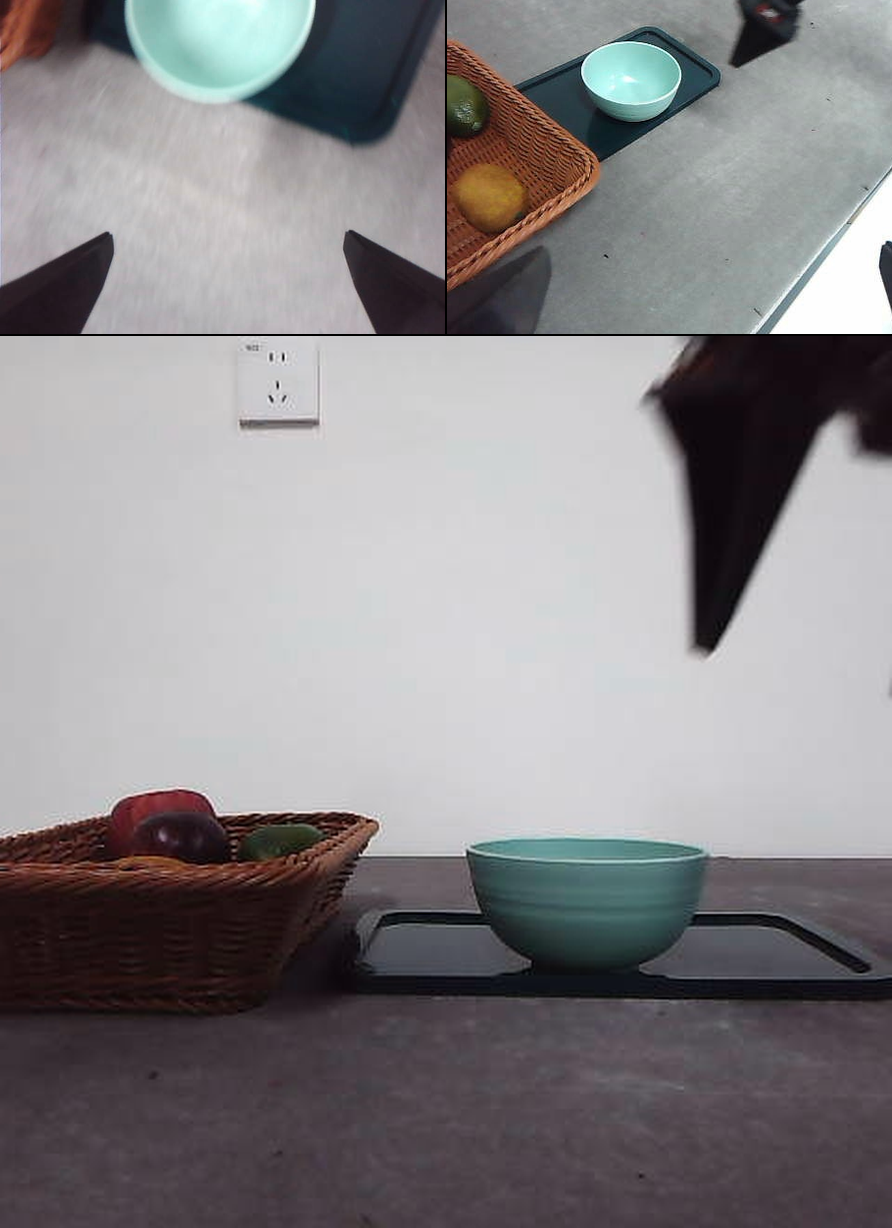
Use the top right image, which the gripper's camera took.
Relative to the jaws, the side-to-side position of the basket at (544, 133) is 0.181 metres to the left.
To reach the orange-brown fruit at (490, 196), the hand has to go left.
